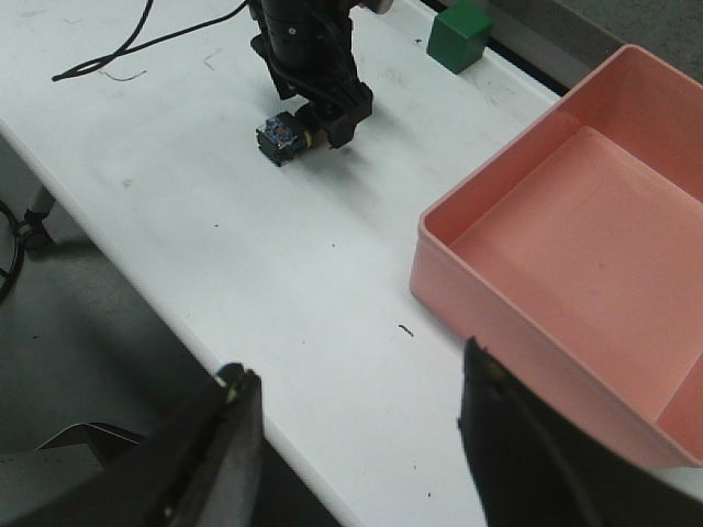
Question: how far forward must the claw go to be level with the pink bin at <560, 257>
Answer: Something like 370 millimetres.

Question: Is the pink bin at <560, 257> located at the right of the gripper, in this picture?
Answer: yes

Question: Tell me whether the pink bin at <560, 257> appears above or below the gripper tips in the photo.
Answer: In the photo, the pink bin at <560, 257> is above the gripper tips.

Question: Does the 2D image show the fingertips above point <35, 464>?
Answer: Yes.

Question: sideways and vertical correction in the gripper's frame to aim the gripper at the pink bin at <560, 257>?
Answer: It's 190 millimetres right and 110 millimetres down.

